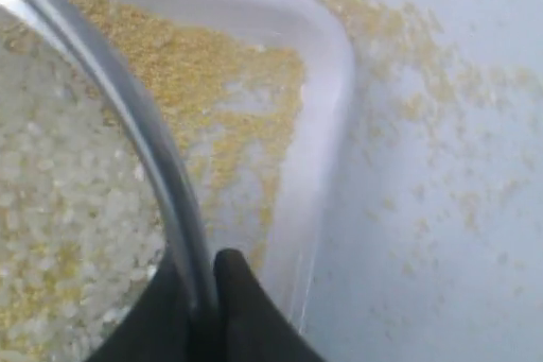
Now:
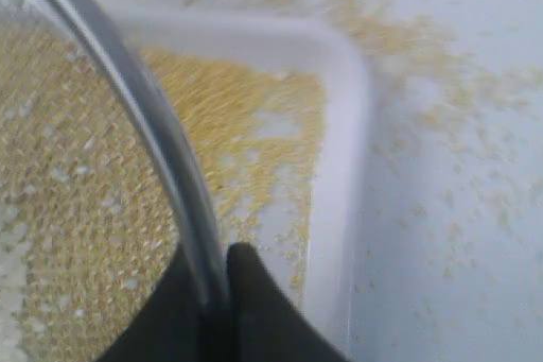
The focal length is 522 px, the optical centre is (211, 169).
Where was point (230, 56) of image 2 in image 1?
[207, 22]
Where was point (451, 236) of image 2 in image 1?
[417, 232]
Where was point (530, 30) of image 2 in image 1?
[521, 26]
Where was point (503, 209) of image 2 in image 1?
[472, 210]
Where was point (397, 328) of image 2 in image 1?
[353, 322]
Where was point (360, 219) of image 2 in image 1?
[326, 207]
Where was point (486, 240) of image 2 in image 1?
[452, 240]
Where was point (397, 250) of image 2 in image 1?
[361, 242]
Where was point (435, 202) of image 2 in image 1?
[405, 196]
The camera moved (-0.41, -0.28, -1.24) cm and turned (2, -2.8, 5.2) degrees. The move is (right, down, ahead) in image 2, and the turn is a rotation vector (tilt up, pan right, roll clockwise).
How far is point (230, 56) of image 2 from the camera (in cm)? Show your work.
Match in image 1: (207, 22)
Lens distortion: small
With the camera's turn undone = (207, 22) rotated by (-2, 2.8, -5.2) degrees = (220, 41)
Parallax in y = 41 - 56 = -15 px
Pixels from centre = 41 - 169 = -128 px
Depth = (focal length · move down - pixels from centre · move ahead) / parallax = (522 · (-0.28) - (-128) · (-1.24)) / (-15) = (-146.16 - 158.72) / (-15) = -304.88 / (-15) = 20.3 cm
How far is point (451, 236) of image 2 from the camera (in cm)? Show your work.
Match in image 1: (417, 232)
Lens distortion: small
With the camera's turn undone = (417, 232) rotated by (-2, 2.8, -5.2) degrees = (454, 231)
Parallax in y = 231 - 236 = -5 px, too small to triangulate
Depth by eye ≈ 21.0 cm
